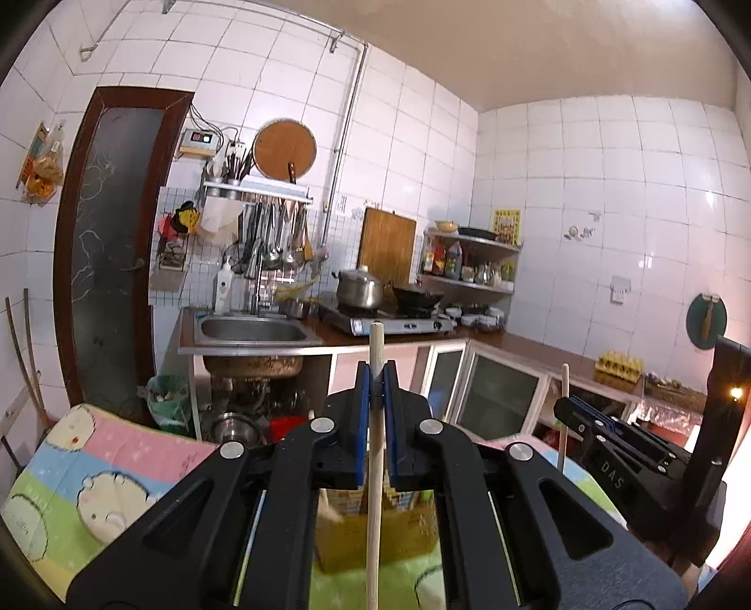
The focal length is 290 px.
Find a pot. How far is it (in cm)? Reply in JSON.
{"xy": [358, 289], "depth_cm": 141.2}
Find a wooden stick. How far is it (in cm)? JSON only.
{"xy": [376, 329], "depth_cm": 13.4}
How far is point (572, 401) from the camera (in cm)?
17.3
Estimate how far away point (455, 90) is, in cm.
197.7
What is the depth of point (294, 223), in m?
1.495
